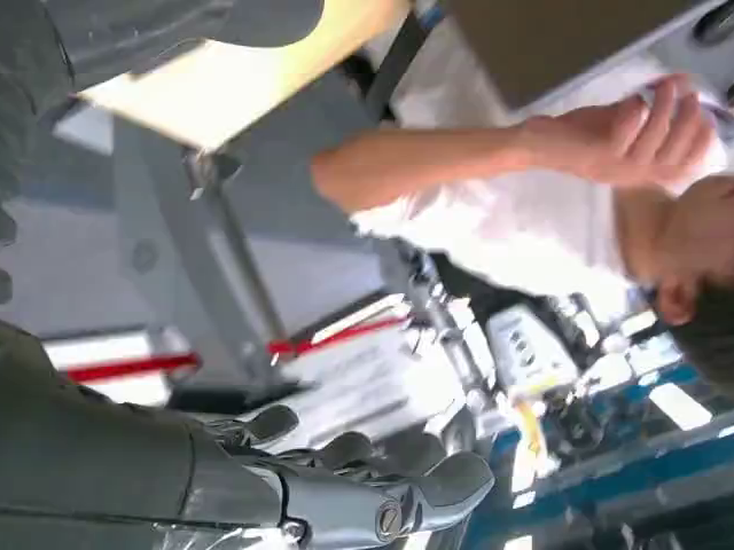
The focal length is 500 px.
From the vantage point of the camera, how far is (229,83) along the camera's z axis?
46.3 centimetres

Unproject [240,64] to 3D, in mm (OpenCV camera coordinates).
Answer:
(-116, -192, 449)

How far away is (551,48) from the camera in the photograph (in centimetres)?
19.3

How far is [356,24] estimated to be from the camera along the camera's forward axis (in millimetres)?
479

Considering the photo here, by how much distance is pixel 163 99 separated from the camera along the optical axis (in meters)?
0.435

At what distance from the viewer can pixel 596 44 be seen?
0.602 ft

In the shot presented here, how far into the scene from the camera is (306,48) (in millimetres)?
475

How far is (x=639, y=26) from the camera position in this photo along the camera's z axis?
0.177 metres

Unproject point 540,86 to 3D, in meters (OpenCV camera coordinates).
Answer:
(0.066, -0.072, 0.191)

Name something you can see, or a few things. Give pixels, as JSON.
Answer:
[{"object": "card", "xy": [709, 109]}]

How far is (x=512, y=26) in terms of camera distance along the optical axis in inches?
8.06

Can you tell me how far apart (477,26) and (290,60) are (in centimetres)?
30.7
